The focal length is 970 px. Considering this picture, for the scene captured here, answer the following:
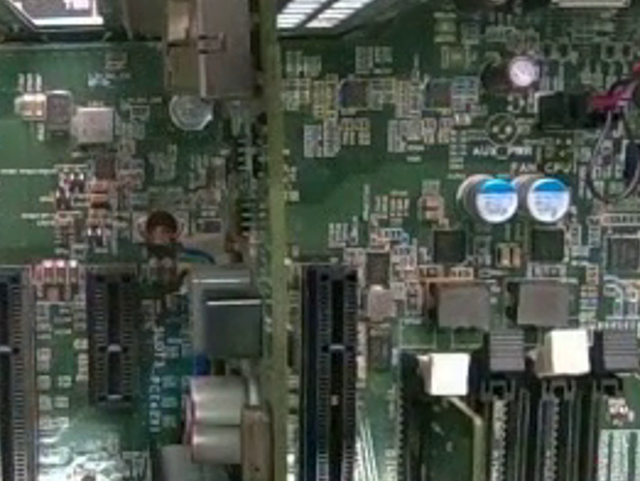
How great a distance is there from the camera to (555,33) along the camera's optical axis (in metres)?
0.19

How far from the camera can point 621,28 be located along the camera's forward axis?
19.3cm

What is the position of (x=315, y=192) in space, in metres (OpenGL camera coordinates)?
(-0.001, 0.009, -0.187)

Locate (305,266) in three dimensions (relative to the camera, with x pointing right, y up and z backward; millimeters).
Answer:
(-3, -5, -186)

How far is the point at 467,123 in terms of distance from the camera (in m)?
0.19

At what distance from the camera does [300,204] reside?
0.19m

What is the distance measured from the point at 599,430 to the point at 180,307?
0.272 ft

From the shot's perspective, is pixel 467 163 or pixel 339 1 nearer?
pixel 339 1

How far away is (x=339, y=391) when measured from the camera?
18.3 cm

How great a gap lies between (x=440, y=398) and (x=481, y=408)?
0.02m

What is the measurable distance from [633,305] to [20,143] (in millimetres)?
122

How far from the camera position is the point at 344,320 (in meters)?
0.18

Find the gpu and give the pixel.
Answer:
(246, 379)

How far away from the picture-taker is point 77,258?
0.18m

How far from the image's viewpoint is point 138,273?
0.595 feet

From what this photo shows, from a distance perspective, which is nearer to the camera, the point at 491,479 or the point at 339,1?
the point at 339,1

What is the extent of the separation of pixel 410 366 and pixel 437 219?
29 mm
